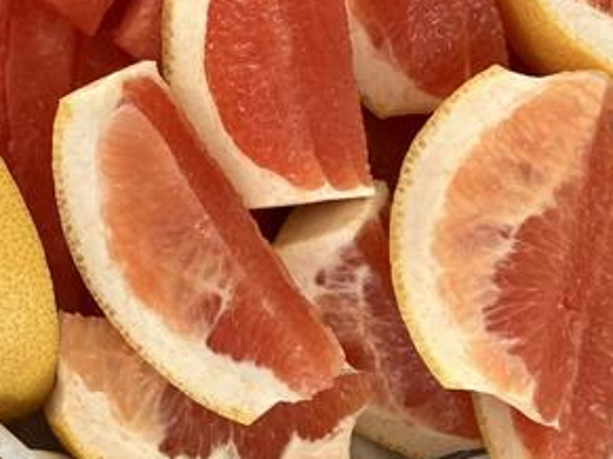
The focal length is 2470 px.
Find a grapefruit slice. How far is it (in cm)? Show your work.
Pixel: (182, 253)
Opposite edges: (76, 93), (279, 401)
Size in pixels = sqrt((279 - 76)^2 + (401 - 93)^2) = 369 px
True size: about 9.8 cm
Distance from the camera = focal length * true size / size in pixels = 2470 * 9.8 / 369 = 65.6 cm
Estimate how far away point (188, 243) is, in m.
0.662
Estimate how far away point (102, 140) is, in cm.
66.3
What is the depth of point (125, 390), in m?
0.662
